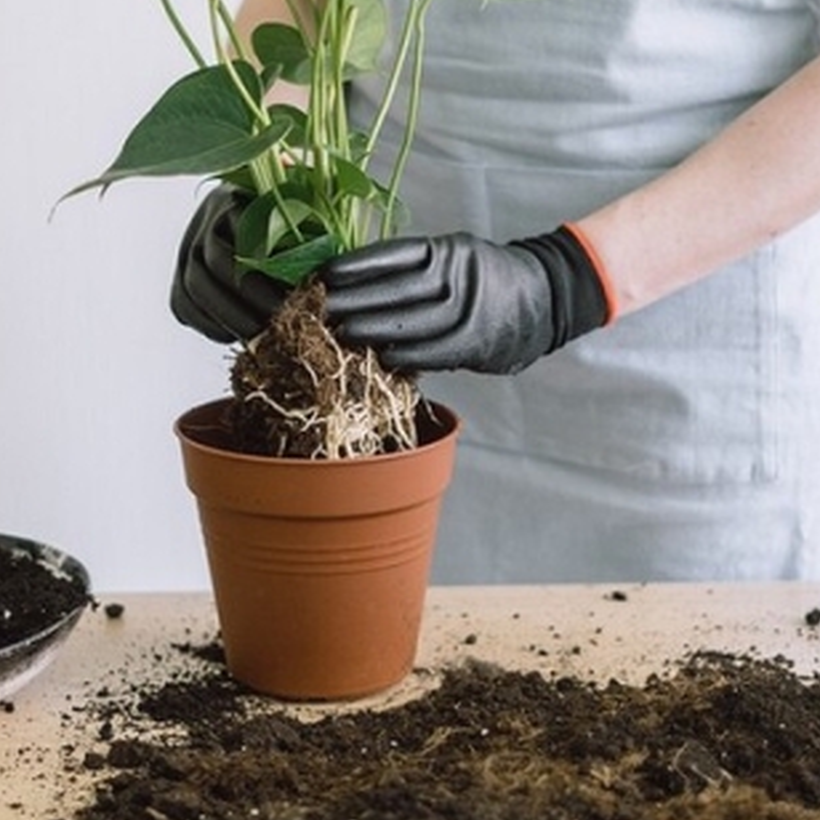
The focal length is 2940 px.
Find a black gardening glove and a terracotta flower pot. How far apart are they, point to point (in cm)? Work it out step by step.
Black gardening glove: pixel (464, 299), depth ≈ 160.7 cm
Terracotta flower pot: pixel (318, 557), depth ≈ 150.9 cm
Difference in the image plane ≈ 15.5 cm
Depth difference = 160.7 - 150.9 = 9.8 cm
Straight-line distance = √(difference in the image plane² + depth difference²) = √(15.5² + 9.8²) = 18.3 cm
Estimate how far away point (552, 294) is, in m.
1.714
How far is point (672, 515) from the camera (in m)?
1.931
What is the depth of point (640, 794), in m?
1.398
